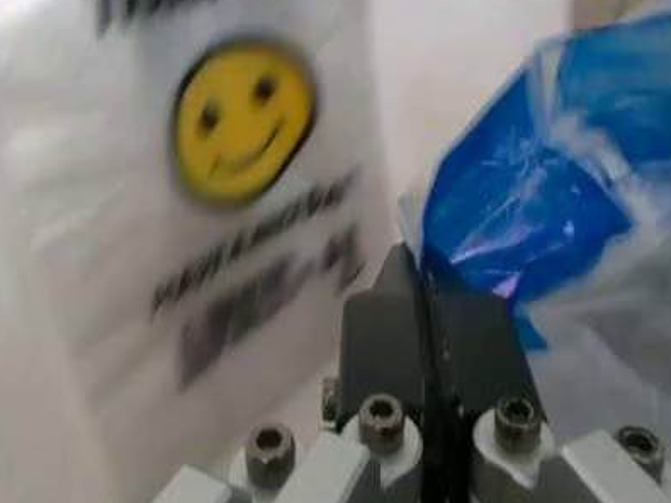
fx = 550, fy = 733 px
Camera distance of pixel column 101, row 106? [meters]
0.345m
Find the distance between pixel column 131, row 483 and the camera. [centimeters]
40.6cm
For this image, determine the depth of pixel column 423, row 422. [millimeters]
96mm
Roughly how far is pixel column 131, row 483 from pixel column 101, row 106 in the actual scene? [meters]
0.202m
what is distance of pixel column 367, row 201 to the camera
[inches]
20.1in
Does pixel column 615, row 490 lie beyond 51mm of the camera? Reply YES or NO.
YES
